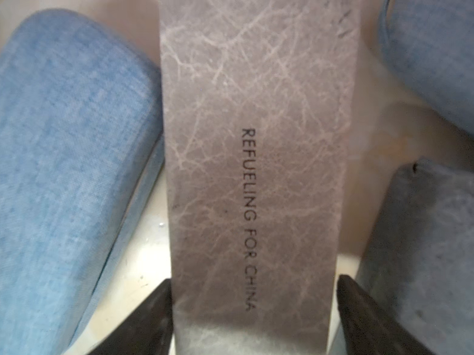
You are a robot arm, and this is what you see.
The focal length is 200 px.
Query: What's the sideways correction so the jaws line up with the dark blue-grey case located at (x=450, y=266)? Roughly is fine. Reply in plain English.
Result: The TCP must translate sideways to align with the dark blue-grey case located at (x=450, y=266), by 8 centimetres to the right.
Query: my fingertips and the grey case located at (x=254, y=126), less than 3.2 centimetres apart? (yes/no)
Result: no
